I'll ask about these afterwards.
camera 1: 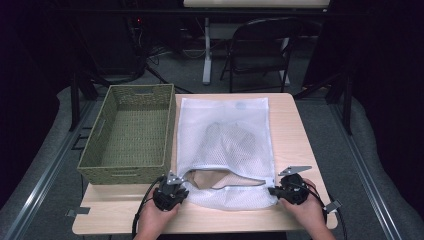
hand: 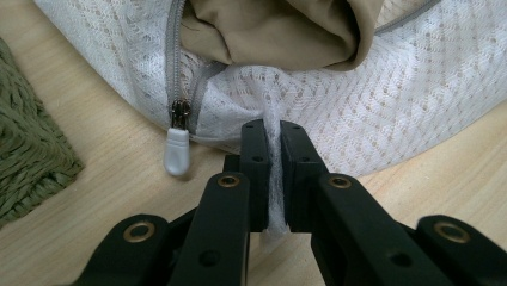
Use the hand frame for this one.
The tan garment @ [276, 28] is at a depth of 8.3cm.
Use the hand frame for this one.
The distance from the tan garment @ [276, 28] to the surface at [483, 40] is 9.3cm.
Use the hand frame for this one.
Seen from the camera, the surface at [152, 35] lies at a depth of 8.2cm.
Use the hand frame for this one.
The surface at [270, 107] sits 9.0cm from the camera.
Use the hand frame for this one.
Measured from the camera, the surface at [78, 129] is 10.6cm away.
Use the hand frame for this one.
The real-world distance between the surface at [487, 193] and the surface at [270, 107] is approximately 10.9cm.
